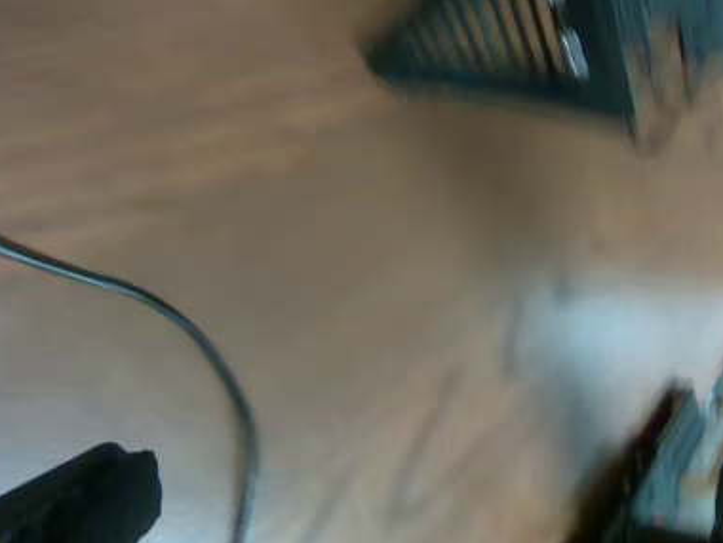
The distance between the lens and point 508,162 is 19.3in.
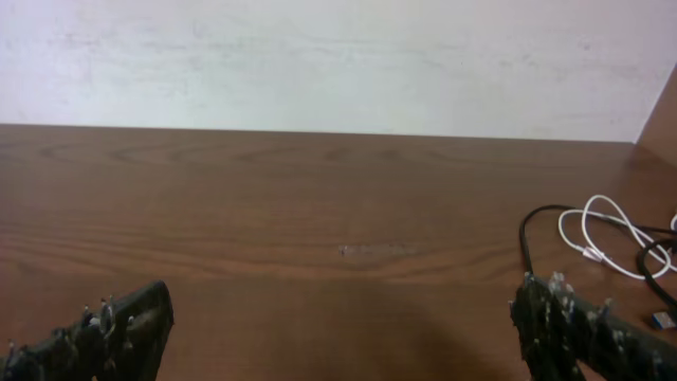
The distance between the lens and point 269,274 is 12.8in.
